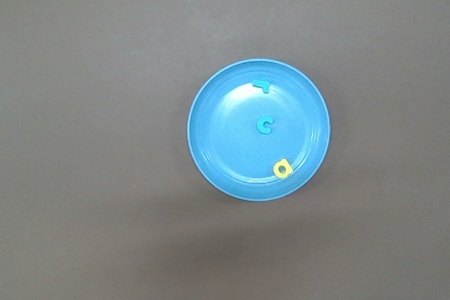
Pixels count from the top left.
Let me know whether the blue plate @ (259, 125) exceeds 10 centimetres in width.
yes
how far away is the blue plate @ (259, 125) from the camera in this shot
~56.1 centimetres
